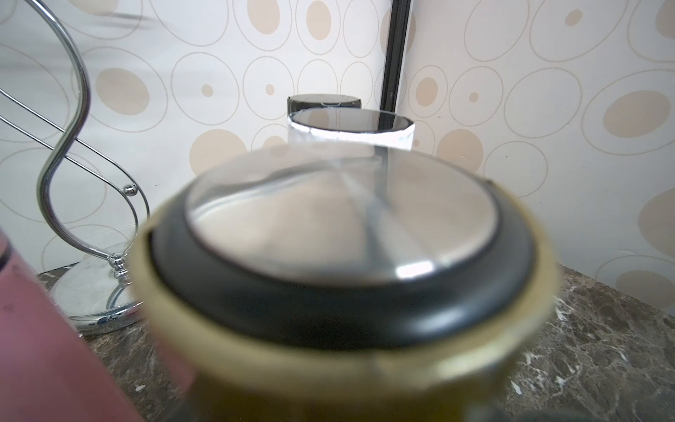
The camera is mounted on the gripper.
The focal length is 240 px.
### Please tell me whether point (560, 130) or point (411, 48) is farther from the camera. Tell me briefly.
Measured from the camera, the farther of point (560, 130) and point (411, 48) is point (411, 48).

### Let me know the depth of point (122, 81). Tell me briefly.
Along the camera's viewing axis, point (122, 81) is 333 mm out.

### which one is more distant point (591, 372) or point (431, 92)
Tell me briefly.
Between point (591, 372) and point (431, 92), the object deeper in the scene is point (431, 92).

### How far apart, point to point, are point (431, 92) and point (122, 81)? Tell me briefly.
Measured point to point, point (431, 92) and point (122, 81) are 576 mm apart.

